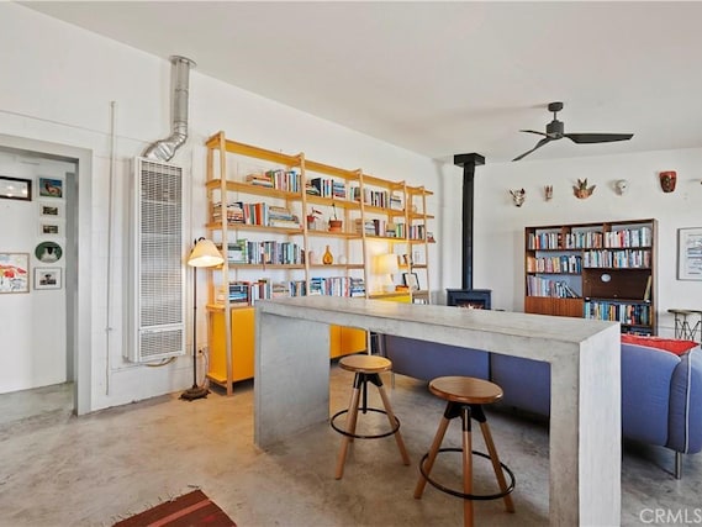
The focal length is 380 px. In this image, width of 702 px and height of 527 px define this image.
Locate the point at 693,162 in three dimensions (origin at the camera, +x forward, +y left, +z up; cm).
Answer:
(545, -468, 138)

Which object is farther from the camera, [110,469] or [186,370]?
[186,370]

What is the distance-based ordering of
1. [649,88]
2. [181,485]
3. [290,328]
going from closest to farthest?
[181,485], [290,328], [649,88]

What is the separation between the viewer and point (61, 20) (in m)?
2.92

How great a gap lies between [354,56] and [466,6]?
100 centimetres

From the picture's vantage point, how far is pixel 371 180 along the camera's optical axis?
5243 mm

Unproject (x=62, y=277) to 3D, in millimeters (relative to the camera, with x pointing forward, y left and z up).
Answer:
(3702, 2877, -135)

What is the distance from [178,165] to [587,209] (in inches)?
231

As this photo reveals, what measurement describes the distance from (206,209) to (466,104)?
306 centimetres

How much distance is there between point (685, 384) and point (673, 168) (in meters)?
4.80

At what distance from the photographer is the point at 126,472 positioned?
213 cm

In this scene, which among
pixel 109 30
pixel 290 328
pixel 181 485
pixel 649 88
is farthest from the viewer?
pixel 649 88

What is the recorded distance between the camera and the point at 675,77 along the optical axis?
3.67 metres

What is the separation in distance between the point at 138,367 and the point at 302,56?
3093 mm

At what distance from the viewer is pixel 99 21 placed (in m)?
2.93

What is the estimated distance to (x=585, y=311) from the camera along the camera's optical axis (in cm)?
575

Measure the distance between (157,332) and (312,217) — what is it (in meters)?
2.09

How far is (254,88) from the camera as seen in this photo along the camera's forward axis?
4011 millimetres

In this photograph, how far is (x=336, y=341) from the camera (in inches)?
177

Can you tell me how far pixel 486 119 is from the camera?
4.77m

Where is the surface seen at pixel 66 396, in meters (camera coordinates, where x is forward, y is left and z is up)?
(3.33, 2.56, -1.19)

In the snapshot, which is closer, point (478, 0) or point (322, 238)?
point (478, 0)

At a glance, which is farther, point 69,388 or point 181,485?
point 69,388
